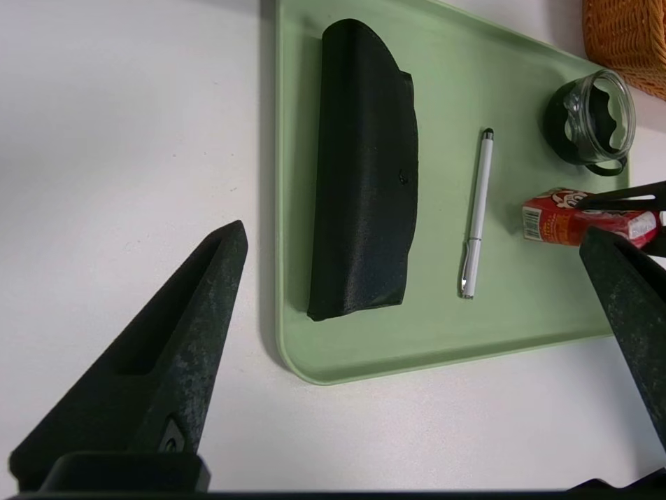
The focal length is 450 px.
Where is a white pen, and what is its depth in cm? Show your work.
Pixel: (472, 245)
Edge pixels: (466, 298), (488, 128)
Apparent span = √((488 - 466)² + (298 - 128)²) = 171 px
True span ≈ 13.8 cm
Depth = focal length · true span / apparent span = 450 · 13.8 / 171 = 36.3 cm
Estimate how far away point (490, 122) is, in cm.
37.4
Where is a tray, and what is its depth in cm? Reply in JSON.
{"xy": [487, 73], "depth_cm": 37.4}
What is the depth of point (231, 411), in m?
0.26
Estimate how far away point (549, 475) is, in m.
0.40
